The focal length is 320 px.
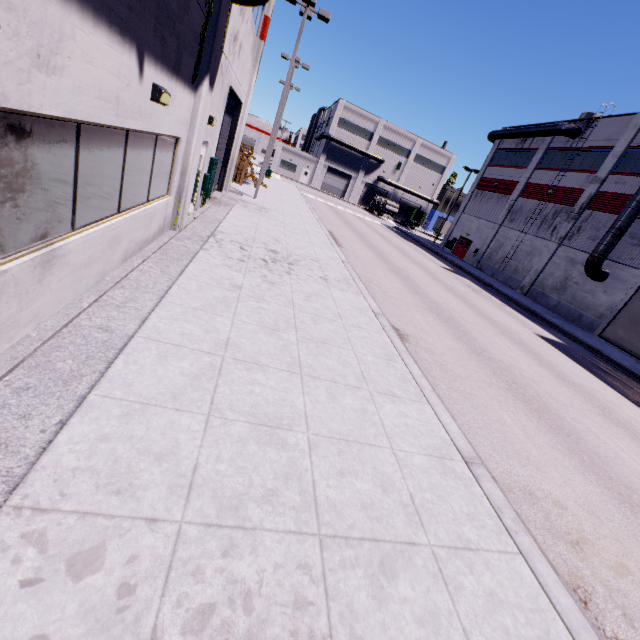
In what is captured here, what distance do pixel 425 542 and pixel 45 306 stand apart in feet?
17.7

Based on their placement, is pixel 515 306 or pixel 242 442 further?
pixel 515 306

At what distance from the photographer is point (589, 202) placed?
25406mm

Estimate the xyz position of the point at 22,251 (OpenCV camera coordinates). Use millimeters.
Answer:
(-3347, -771, 3600)

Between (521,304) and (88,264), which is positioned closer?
(88,264)

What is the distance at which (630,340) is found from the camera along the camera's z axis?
14.1m

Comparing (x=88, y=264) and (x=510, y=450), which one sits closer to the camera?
(x=88, y=264)

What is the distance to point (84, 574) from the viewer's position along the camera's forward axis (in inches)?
86.2

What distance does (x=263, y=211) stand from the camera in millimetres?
17266

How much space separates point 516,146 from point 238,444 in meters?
43.6

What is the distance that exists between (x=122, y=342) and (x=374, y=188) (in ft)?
216

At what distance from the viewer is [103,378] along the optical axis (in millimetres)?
3691

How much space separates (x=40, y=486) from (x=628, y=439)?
12334 mm

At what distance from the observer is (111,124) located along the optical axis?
4.51 m

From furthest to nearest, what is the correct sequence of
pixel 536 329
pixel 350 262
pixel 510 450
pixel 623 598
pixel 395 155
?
pixel 395 155 > pixel 536 329 > pixel 350 262 > pixel 510 450 > pixel 623 598

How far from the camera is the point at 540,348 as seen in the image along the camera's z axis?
46.5 ft

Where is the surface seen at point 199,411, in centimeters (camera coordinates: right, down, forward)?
(-142, 108, 378)

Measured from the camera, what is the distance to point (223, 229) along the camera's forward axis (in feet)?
36.6

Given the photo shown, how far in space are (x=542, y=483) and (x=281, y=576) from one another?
5.08 m

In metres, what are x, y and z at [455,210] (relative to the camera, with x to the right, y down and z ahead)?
(32.92, -26.61, 77.75)

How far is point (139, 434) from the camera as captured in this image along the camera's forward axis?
10.6 feet

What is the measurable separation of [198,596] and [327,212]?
105 feet

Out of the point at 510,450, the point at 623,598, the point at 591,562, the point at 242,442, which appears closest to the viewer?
the point at 242,442
